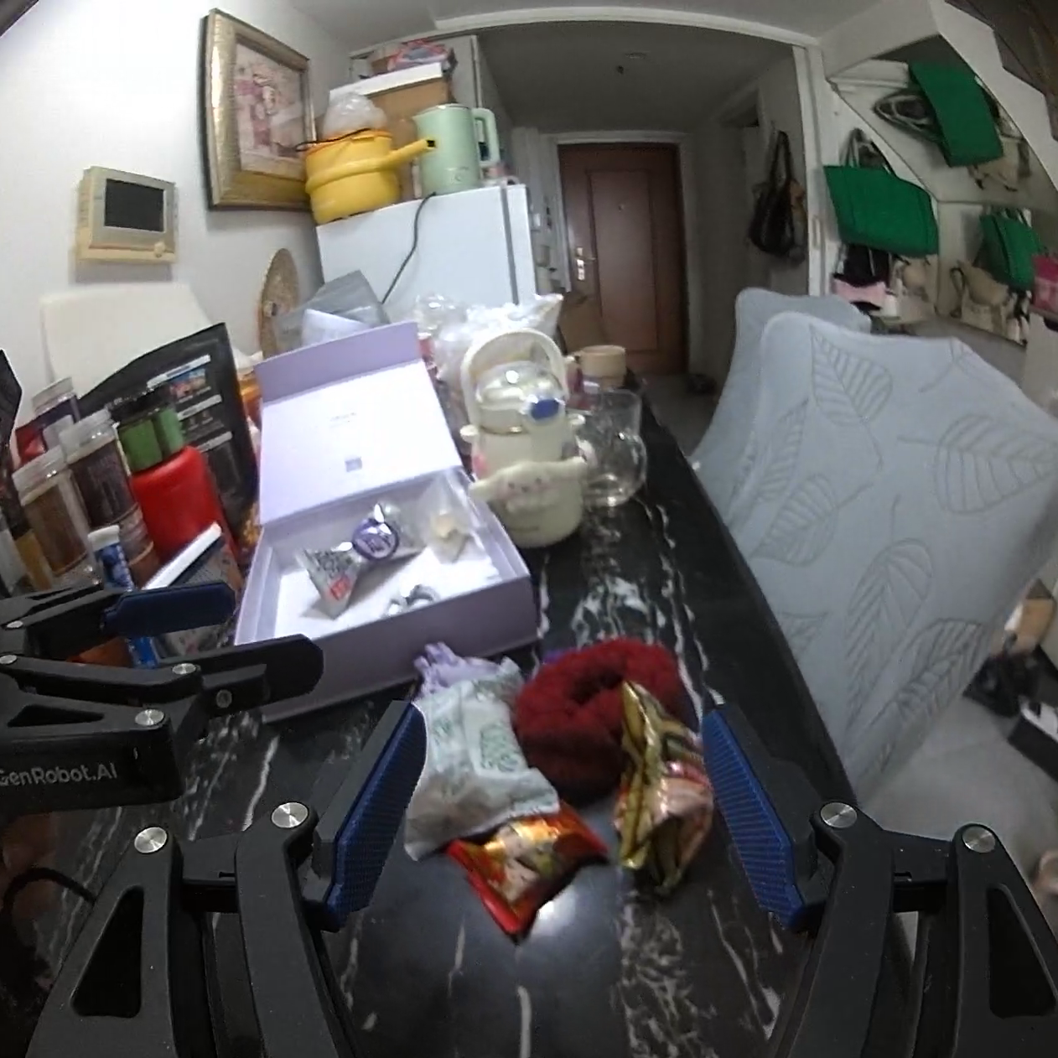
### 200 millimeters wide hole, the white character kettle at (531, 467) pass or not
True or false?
true

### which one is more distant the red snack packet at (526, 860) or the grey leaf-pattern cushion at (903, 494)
the grey leaf-pattern cushion

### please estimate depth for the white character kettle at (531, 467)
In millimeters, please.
417 millimeters

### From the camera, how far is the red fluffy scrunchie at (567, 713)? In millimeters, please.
265 millimeters

